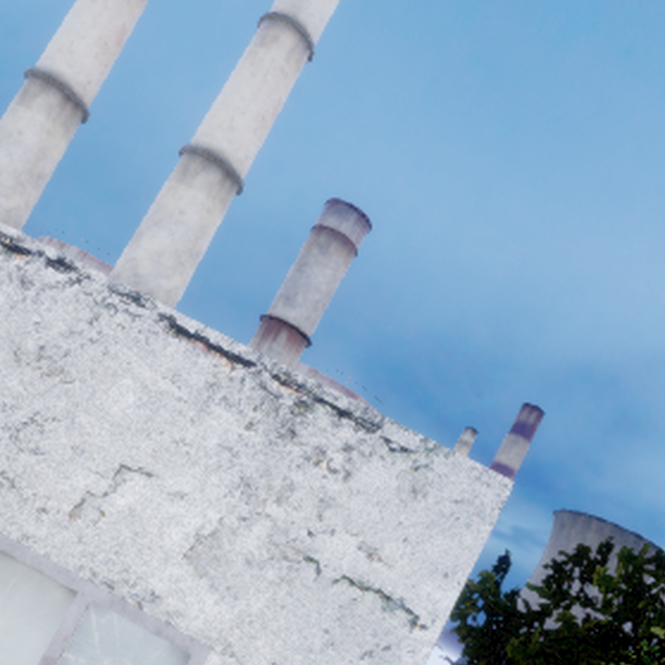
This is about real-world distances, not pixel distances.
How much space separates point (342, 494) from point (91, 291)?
3313 millimetres

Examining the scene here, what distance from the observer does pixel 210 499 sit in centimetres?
729

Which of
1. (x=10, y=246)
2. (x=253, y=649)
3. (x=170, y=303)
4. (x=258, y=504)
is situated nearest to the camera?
(x=253, y=649)

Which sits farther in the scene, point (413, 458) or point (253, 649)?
point (413, 458)

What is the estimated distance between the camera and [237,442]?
7.48 metres

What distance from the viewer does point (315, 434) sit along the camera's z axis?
24.7 feet

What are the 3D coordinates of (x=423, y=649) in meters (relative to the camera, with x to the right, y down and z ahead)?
(0.87, 3.02, 6.86)

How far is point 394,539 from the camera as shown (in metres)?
7.20

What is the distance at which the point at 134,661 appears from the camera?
2264cm

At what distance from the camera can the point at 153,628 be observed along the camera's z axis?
22.6 ft

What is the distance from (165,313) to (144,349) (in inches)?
16.9

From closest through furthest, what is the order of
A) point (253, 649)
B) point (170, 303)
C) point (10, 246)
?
point (253, 649)
point (10, 246)
point (170, 303)

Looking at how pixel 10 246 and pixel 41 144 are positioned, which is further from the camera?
pixel 41 144

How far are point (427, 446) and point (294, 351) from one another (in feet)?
234

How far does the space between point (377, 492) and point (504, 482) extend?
1231 mm

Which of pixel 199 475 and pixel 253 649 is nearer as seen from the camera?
pixel 253 649

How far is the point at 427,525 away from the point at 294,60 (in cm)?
2767

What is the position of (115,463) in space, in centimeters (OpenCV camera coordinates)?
(-217, 133, 738)

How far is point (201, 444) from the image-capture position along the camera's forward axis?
24.5 feet

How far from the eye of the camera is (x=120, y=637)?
1818 cm

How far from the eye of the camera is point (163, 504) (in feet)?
23.8

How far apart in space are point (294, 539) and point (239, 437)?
116 cm

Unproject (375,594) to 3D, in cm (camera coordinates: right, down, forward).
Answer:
(41, 254, 702)
